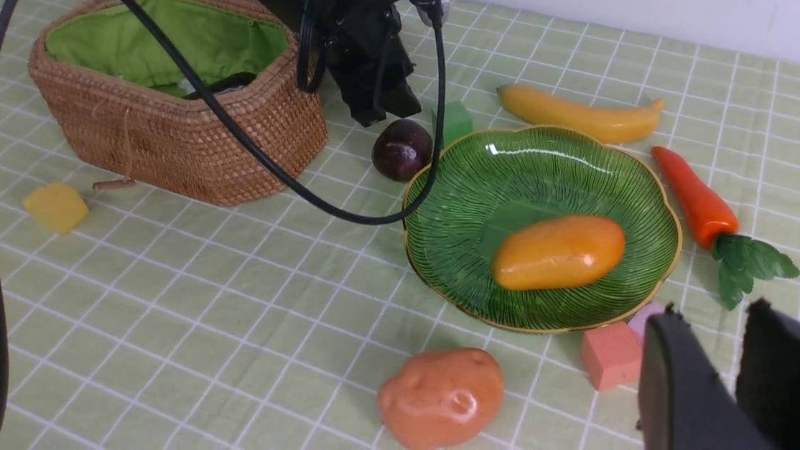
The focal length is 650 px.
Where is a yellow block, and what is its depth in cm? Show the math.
Pixel: (55, 206)
Opposite edges: (40, 187), (75, 227)
Span in pixels = sqrt((75 - 40)**2 + (227 - 187)**2) = 53 px
Actual span ~ 4.9 cm
Depth = focal length * actual span / span in pixels = 650 * 4.9 / 53 = 60.1 cm
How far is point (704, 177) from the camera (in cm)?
67.4
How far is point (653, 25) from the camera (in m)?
0.841
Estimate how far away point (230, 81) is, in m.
0.667
